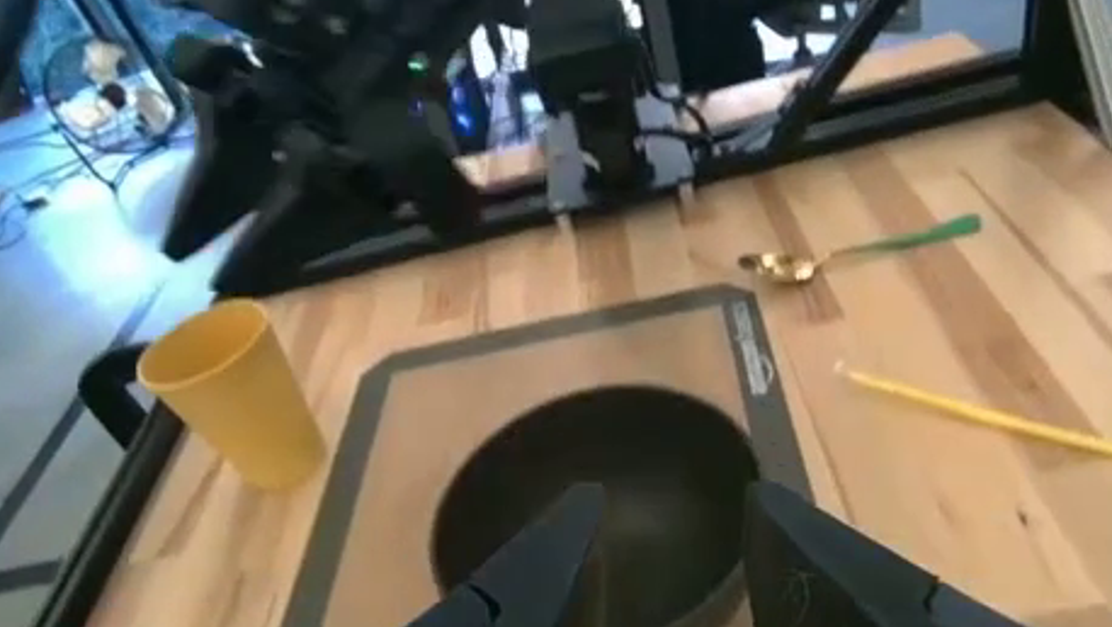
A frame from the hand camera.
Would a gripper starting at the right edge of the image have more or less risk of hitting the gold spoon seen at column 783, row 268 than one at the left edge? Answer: more
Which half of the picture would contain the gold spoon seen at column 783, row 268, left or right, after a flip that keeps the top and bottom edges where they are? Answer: left
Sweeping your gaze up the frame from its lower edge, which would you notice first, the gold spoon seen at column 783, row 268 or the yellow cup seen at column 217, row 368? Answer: the yellow cup
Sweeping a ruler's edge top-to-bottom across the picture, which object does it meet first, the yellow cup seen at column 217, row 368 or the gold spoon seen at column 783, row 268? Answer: the gold spoon
